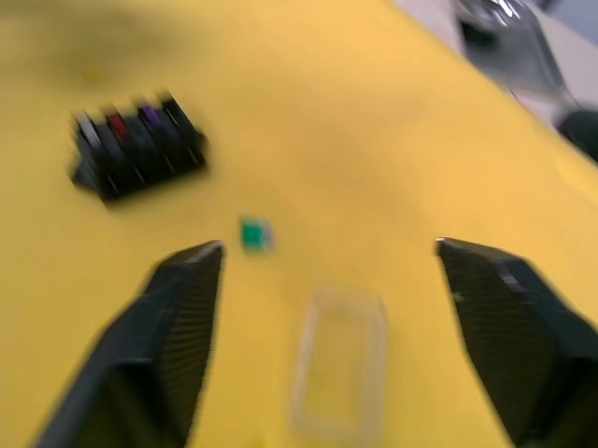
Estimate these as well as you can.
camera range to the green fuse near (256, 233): 20.3 centimeters
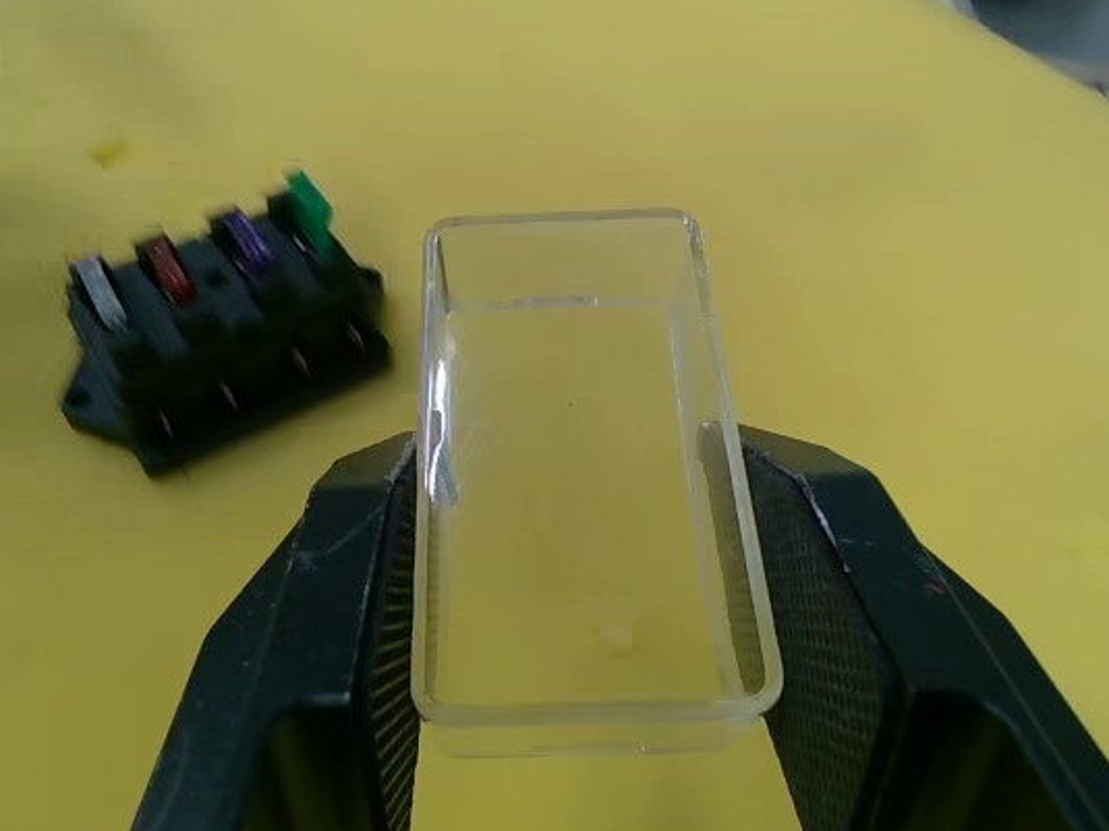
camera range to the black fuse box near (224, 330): 17.2 centimeters
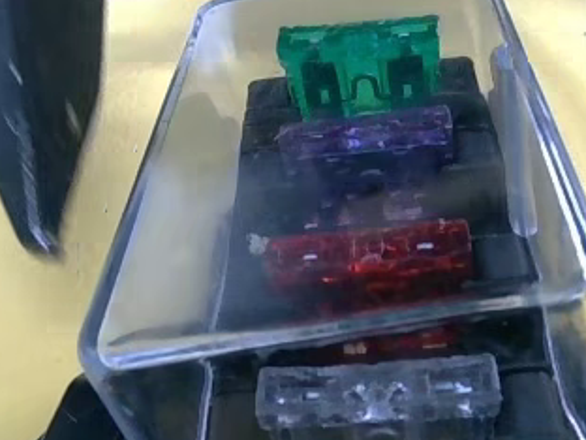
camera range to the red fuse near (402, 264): 6.6 centimeters
